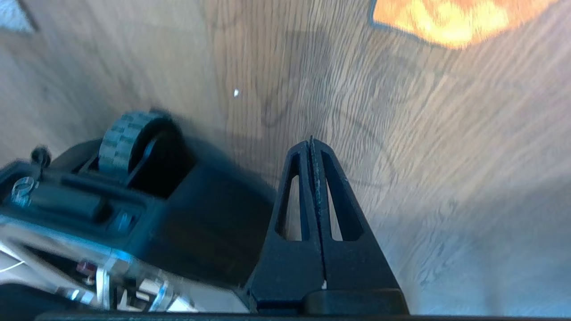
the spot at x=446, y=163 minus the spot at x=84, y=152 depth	-8 cm
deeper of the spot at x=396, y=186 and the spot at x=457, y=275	the spot at x=457, y=275
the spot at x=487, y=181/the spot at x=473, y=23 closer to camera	the spot at x=473, y=23
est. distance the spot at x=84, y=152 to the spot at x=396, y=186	54 cm
